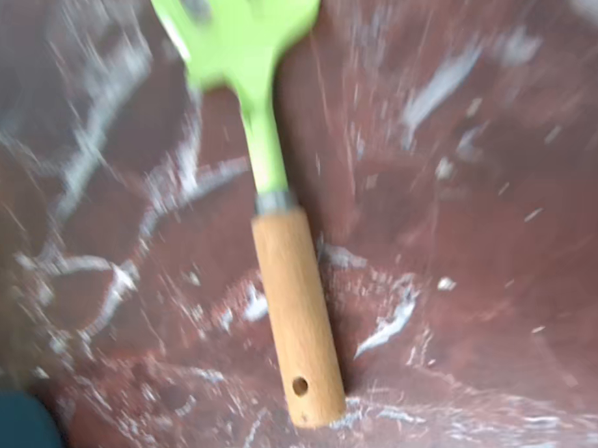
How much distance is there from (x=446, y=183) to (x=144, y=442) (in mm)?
208

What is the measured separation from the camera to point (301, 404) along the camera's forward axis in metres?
0.165

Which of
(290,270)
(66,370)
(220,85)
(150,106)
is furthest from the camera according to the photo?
(66,370)

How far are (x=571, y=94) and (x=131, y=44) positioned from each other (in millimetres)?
210

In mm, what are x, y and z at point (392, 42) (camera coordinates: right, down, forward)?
(37, -64, 172)

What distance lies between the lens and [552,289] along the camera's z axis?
0.142 meters

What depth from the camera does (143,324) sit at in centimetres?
24.4

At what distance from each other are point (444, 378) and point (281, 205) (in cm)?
9.0

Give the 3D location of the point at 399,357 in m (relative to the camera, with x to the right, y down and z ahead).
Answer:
(0.041, 0.050, 0.170)

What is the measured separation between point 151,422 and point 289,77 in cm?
18.4

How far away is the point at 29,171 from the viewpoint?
293mm

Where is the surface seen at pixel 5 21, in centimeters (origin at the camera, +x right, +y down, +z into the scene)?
(-18.2, -11.6, 30.2)

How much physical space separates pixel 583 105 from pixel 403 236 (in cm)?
7.2

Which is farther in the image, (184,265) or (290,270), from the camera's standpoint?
(184,265)

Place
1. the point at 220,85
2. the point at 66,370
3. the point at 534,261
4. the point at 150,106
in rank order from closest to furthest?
the point at 534,261 < the point at 220,85 < the point at 150,106 < the point at 66,370

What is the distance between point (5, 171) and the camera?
306 millimetres

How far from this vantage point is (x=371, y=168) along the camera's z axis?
6.95 inches

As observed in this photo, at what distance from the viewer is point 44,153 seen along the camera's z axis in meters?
0.285

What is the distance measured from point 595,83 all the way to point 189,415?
0.223 m

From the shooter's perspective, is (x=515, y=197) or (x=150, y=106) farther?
(x=150, y=106)

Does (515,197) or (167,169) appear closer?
(515,197)

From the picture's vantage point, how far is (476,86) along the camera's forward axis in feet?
0.512

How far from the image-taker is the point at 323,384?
16.5 centimetres
